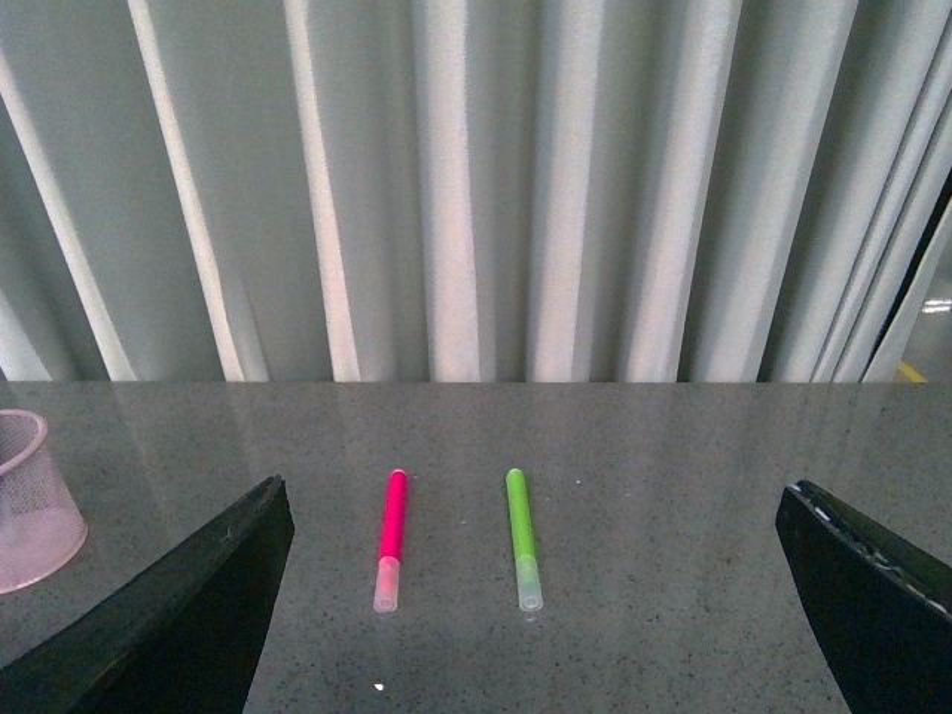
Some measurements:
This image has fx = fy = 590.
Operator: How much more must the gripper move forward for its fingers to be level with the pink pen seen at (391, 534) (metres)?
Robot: 0.245m.
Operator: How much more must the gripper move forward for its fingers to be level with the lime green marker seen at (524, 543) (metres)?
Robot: 0.238m.
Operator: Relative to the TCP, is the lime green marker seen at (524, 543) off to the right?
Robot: Yes.
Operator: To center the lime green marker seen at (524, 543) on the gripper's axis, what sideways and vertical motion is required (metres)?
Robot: Right 0.026m, down 0.265m.
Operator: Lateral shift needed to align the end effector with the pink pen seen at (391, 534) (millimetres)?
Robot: Left 73mm.
